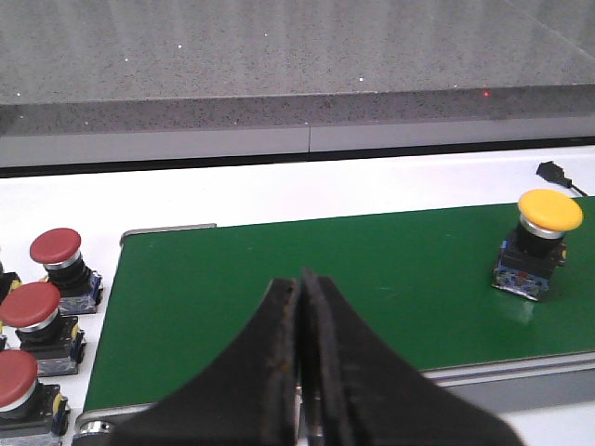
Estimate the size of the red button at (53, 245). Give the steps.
True size ≈ 3.7 cm
Endpoints: (31, 245), (79, 245)
Apparent size = 79 − 31 = 48 px
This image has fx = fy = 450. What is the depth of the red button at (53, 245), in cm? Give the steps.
Distance from the camera = focal length × true size ÷ apparent size = 450 × 3.7 ÷ 48 = 34.7 cm
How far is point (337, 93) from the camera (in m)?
0.522
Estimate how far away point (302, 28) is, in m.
0.679
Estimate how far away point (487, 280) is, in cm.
34.5
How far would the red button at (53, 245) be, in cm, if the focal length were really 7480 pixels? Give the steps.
Distance from the camera = focal length × true size ÷ apparent size = 7480 × 3.7 ÷ 48 = 576.6 cm
